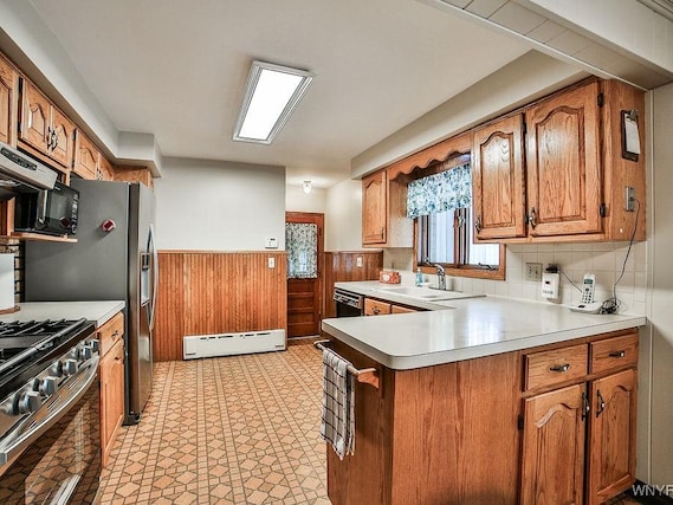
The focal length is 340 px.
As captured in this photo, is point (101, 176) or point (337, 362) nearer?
point (337, 362)

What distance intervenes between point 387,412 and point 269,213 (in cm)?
360

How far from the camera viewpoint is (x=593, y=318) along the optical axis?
1.78m

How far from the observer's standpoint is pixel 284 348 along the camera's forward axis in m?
4.43

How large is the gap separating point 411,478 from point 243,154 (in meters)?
3.62

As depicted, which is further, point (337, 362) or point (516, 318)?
point (516, 318)

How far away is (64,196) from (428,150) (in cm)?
267

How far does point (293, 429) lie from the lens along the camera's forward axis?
94.8 inches

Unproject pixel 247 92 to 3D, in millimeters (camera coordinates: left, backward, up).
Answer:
(610, -2336, 1094)

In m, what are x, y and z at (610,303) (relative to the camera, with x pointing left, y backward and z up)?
(-1.50, -1.95, -0.28)

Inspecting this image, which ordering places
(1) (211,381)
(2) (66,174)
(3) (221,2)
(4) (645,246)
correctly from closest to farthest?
(3) (221,2) → (4) (645,246) → (2) (66,174) → (1) (211,381)

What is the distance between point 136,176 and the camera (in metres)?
3.49

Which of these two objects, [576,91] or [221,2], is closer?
[221,2]

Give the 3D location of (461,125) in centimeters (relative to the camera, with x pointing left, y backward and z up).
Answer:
(-90, -252, 91)

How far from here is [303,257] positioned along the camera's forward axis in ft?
17.8

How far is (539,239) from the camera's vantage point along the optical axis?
6.75 feet

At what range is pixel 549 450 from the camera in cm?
148

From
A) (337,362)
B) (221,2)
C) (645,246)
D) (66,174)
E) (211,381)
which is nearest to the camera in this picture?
(337,362)

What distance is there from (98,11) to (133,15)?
149 mm

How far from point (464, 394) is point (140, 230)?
2.27 metres

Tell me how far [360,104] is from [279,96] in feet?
2.06

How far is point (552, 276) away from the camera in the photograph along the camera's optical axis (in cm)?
221

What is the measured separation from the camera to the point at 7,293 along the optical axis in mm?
1877
